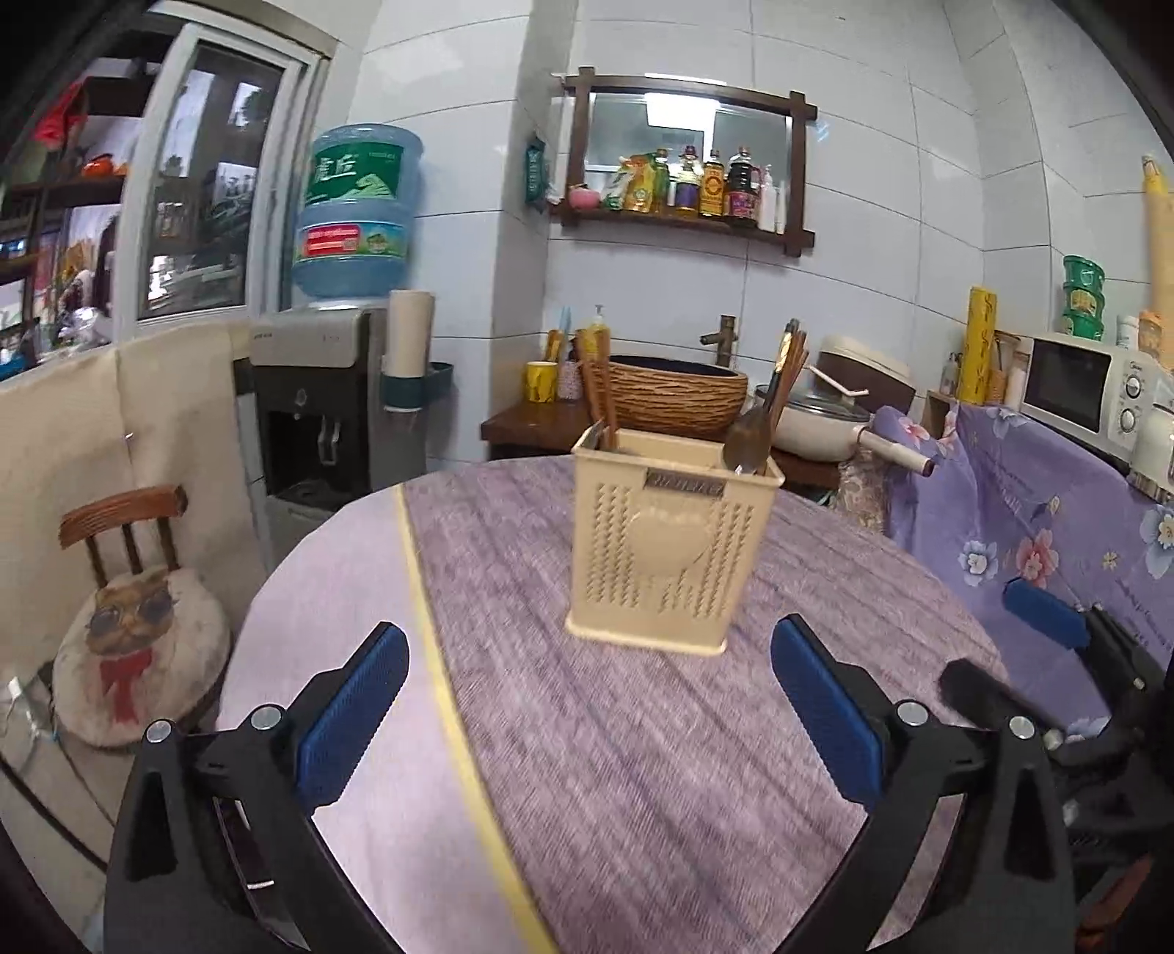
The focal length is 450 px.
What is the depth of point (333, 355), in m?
0.707
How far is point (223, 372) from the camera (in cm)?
68.9
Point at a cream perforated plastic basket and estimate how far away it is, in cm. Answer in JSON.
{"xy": [670, 528], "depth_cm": 30.1}
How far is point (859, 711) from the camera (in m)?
0.067
